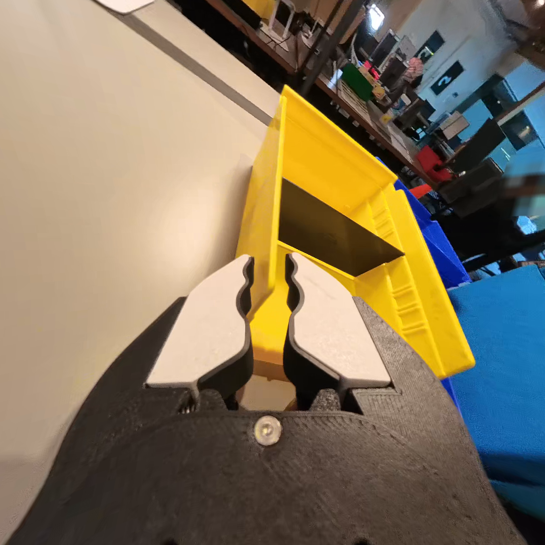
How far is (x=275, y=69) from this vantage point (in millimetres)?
1420

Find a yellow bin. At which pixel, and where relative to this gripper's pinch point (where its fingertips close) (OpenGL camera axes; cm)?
(324, 153), offset (7.5, 16.1, -18.0)

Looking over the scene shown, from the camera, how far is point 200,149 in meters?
0.293

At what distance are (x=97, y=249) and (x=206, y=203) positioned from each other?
11.8 centimetres

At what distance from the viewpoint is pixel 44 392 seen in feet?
0.416

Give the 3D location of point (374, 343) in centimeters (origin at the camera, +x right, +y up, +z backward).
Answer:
(3.3, -2.3, -7.5)

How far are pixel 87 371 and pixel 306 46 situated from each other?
2169 millimetres

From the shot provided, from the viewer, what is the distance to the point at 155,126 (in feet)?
0.877

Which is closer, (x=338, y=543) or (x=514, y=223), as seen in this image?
(x=338, y=543)

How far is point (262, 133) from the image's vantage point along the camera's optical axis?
0.403 m

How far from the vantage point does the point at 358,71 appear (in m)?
1.668

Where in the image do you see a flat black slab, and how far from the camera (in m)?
(327, 230), 0.268 m

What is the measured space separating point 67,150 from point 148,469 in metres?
0.258

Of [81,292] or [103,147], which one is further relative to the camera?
[103,147]

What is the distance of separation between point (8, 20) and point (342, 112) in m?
1.796

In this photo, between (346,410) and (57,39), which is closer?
(346,410)

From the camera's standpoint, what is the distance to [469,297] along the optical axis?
0.554 m

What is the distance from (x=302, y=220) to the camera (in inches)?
10.10

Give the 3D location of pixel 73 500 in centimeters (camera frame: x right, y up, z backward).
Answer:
(-3.6, -4.1, -4.1)

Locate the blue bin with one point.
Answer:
[430,236]
